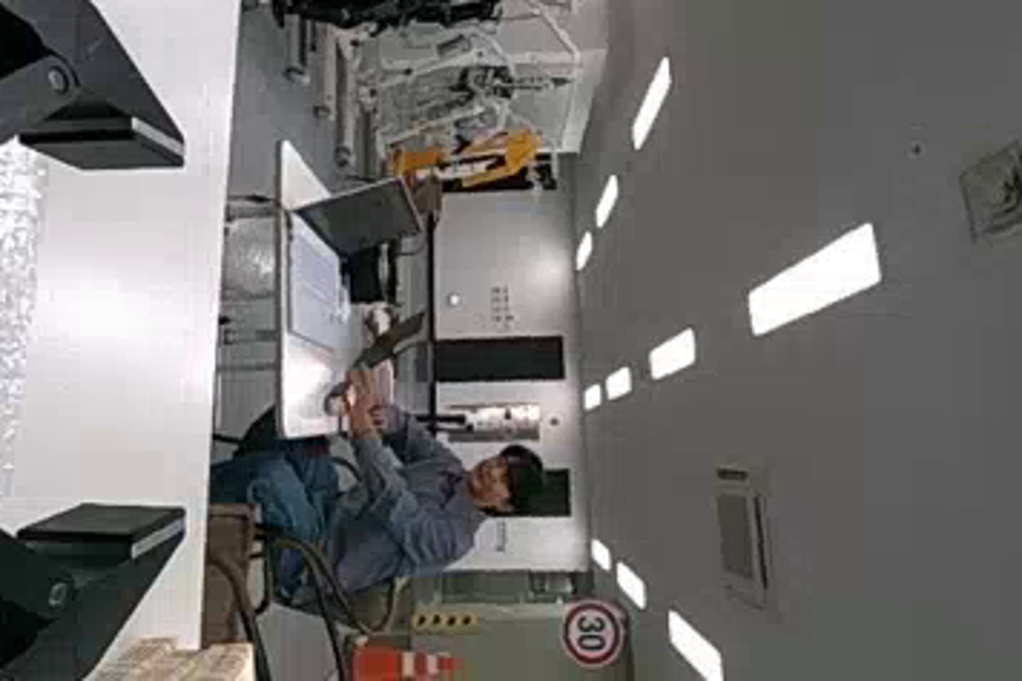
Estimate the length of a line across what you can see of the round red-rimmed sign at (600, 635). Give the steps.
Physical span ≈ 44.1 cm
Endpoints: (564, 635), (624, 635)
Span in pixels = 624 − 564 = 60 px
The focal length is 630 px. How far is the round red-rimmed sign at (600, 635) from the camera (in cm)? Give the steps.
Depth = focal length × physical span / span in pixels = 630 × 44.1 / 60 = 463.1 cm
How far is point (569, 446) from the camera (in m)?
9.93
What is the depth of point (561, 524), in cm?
1004.4
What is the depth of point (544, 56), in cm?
660.3
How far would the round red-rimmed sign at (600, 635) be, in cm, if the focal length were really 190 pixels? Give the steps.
Depth = focal length × physical span / span in pixels = 190 × 44.1 / 60 = 139.7 cm
